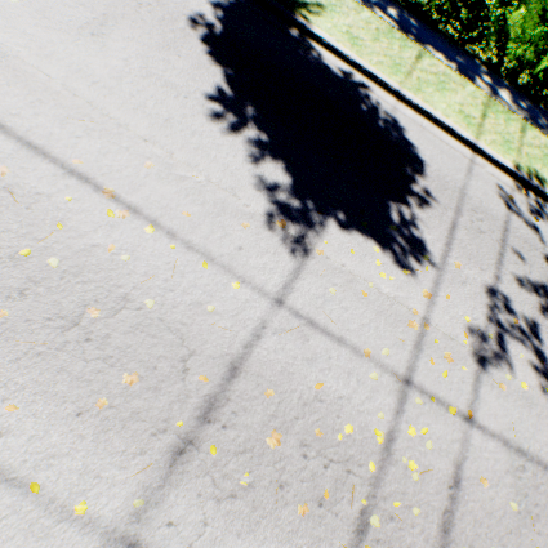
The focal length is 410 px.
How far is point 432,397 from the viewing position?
15.4 ft

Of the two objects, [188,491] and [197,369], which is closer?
[188,491]

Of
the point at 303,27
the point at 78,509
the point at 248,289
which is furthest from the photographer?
the point at 303,27

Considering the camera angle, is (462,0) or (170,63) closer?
(170,63)

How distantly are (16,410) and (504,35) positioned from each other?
442 inches

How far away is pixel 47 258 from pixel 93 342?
0.98m

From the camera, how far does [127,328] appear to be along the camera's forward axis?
4020 millimetres

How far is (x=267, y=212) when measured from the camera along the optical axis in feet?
17.7

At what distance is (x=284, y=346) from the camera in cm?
445

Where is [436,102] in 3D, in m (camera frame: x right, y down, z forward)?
(3.17, -3.28, 8.18)

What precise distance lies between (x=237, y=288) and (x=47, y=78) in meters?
3.50

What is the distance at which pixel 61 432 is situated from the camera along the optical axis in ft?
11.1

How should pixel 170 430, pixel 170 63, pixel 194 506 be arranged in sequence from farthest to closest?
pixel 170 63, pixel 170 430, pixel 194 506

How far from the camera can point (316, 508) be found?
365 centimetres

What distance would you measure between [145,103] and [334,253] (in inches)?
124

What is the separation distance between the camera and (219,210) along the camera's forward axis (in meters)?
5.15

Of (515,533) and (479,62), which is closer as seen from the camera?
(515,533)

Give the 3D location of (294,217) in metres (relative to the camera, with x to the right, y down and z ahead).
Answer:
(0.28, -0.72, 5.51)

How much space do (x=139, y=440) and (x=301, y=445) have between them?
1.50m

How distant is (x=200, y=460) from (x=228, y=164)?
3.70 m

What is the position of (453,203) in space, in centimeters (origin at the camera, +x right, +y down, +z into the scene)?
(300, -115, 688)

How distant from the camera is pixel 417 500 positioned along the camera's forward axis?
398 centimetres

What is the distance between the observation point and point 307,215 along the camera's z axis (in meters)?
5.60
